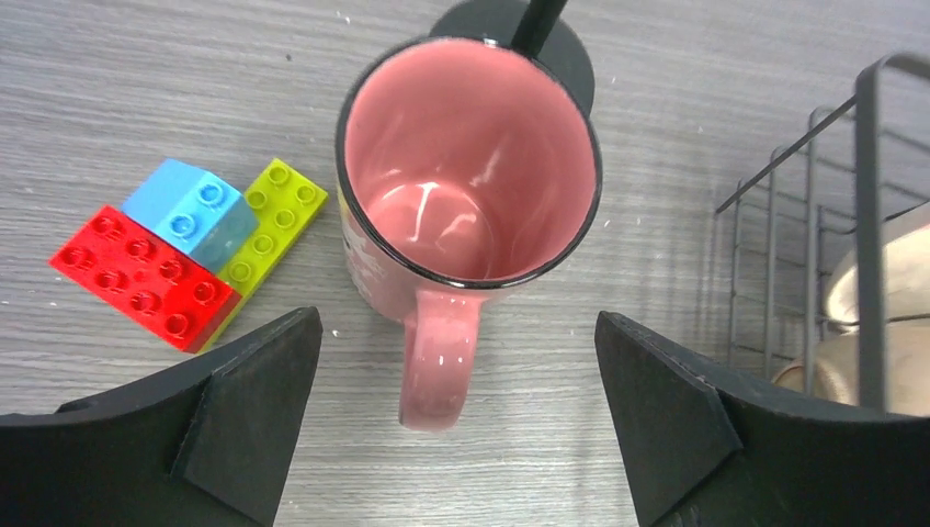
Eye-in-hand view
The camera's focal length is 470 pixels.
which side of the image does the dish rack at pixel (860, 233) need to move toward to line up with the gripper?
Left
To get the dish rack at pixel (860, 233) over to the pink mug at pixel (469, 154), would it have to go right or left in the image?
Left
